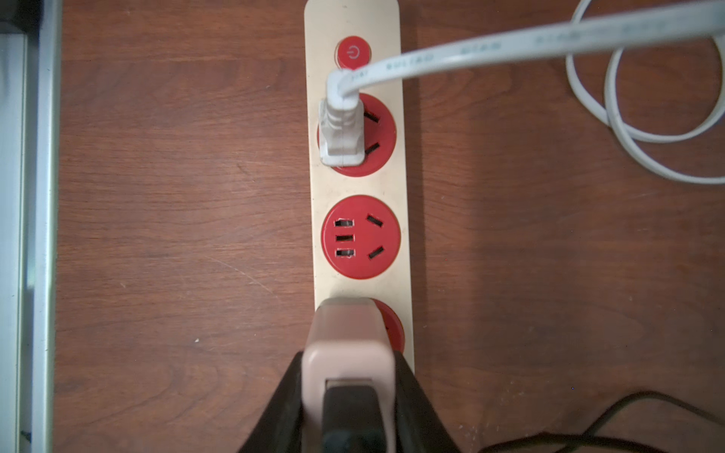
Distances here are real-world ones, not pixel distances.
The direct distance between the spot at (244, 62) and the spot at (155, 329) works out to 6.1 inches.
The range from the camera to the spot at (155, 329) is 5.9 inches.
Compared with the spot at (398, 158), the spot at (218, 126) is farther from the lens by 1.1 inches.
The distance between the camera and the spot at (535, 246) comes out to 5.7 inches.
